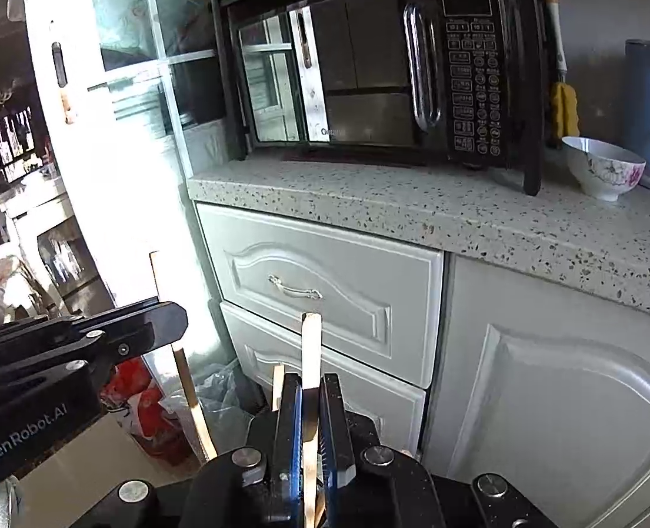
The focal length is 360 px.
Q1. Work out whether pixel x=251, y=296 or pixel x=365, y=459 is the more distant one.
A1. pixel x=251, y=296

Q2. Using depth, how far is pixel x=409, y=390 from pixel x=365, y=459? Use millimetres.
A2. 449

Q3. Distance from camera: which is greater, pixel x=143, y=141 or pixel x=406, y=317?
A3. pixel x=143, y=141

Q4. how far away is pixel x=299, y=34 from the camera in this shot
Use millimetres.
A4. 468

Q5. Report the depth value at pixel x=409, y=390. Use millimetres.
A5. 491

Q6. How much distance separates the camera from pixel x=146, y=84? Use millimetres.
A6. 566

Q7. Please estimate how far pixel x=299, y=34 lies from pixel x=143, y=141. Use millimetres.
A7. 343

